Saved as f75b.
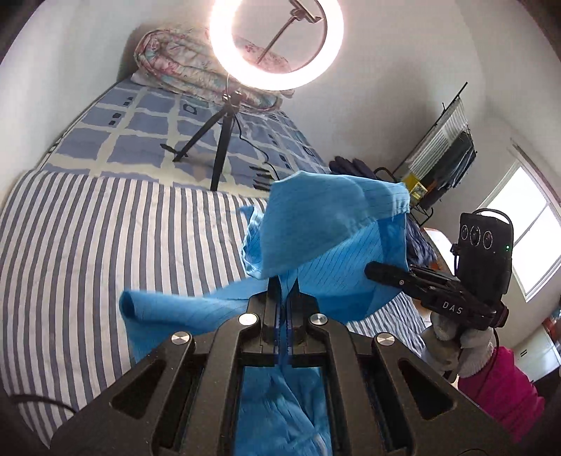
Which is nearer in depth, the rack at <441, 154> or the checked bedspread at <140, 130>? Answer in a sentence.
Of the rack at <441, 154> and the checked bedspread at <140, 130>, nearest the camera position is the checked bedspread.
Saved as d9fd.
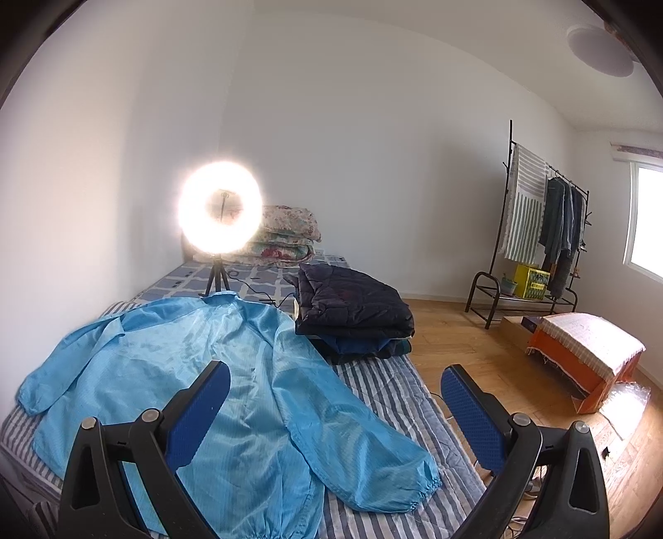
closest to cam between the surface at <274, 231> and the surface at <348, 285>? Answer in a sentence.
Comparing the surface at <274, 231> with the surface at <348, 285>, the nearer to the camera is the surface at <348, 285>.
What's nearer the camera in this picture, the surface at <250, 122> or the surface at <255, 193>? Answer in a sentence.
Comparing how far the surface at <250, 122> and the surface at <255, 193> are from the camera, the nearer is the surface at <255, 193>.
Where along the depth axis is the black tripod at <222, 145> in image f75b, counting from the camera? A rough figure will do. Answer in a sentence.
The distance from the camera to the black tripod at <222, 145> in image f75b is 43 cm.
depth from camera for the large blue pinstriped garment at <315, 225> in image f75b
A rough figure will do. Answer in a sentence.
Looking through the camera, the large blue pinstriped garment at <315, 225> in image f75b is about 10 cm away.
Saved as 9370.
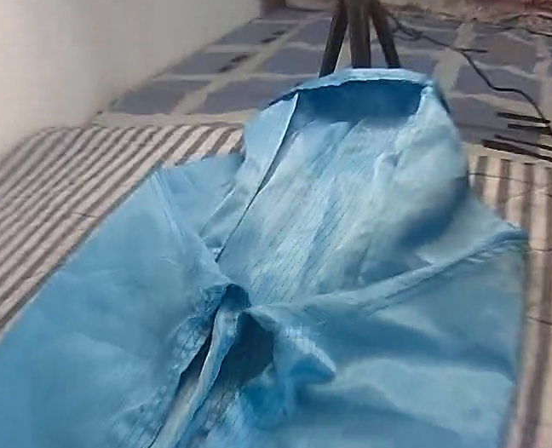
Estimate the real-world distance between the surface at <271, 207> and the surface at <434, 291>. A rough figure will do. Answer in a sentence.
A string stretched from the surface at <271, 207> to the surface at <434, 291> would measure 14 cm.
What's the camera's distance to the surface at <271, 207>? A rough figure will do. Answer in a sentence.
The z-distance from the camera to the surface at <271, 207> is 39 cm.
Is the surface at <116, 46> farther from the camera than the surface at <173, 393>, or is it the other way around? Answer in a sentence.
Depth comparison of the surface at <116, 46> and the surface at <173, 393>: the farther is the surface at <116, 46>.
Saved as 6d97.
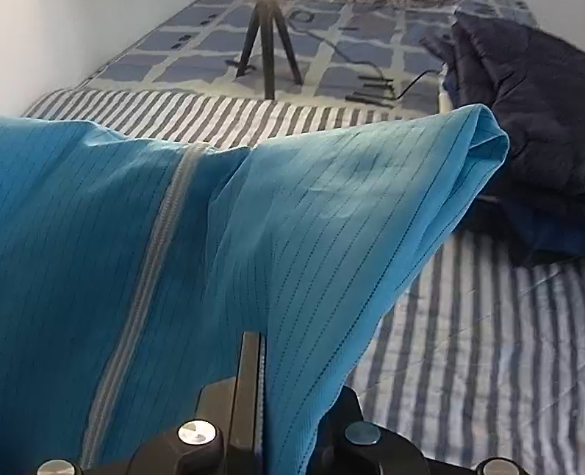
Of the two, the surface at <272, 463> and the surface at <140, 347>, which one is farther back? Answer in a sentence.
In terms of distance to the camera, between the surface at <272, 463> and the surface at <140, 347> the larger belongs to the surface at <140, 347>.
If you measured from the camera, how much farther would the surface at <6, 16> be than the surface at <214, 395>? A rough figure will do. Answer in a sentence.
With the surface at <214, 395> set to zero depth, the surface at <6, 16> sits at 54 cm.
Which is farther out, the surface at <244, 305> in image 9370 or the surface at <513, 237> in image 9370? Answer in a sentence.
Of the two, the surface at <244, 305> in image 9370 and the surface at <513, 237> in image 9370, the farther is the surface at <513, 237> in image 9370.
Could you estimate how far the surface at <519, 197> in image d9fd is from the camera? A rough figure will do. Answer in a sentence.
From where the picture was taken, the surface at <519, 197> in image d9fd is about 175 cm away.
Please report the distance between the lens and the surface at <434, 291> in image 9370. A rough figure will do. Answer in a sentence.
The camera sees the surface at <434, 291> in image 9370 at a depth of 32 cm.
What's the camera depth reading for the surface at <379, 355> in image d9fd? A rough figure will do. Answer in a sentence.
The camera is separated from the surface at <379, 355> in image d9fd by 66 cm.
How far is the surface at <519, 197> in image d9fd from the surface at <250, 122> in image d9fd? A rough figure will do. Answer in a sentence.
Measured point to point, the surface at <519, 197> in image d9fd and the surface at <250, 122> in image d9fd are 238 cm apart.
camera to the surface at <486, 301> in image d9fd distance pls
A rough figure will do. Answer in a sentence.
Along the camera's viewing axis, the surface at <486, 301> in image d9fd is 229 cm out.
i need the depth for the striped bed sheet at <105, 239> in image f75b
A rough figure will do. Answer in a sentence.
The striped bed sheet at <105, 239> in image f75b lies at roughly 24 cm from the camera.
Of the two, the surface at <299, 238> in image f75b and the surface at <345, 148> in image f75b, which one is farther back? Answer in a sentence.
Of the two, the surface at <299, 238> in image f75b and the surface at <345, 148> in image f75b, the farther is the surface at <345, 148> in image f75b.
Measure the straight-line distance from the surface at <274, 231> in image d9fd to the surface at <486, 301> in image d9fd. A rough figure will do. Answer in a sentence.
The surface at <486, 301> in image d9fd lies at a distance from the surface at <274, 231> in image d9fd of about 212 cm.
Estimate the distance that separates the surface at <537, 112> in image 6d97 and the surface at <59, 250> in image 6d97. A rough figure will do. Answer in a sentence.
Measured in 3D, the distance from the surface at <537, 112> in image 6d97 to the surface at <59, 250> in image 6d97 is 43 cm.
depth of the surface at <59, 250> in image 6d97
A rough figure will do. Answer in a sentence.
The estimated depth of the surface at <59, 250> in image 6d97 from the camera is 17 cm.
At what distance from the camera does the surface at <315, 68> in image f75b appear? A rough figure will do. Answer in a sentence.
The surface at <315, 68> in image f75b sits 38 cm from the camera.
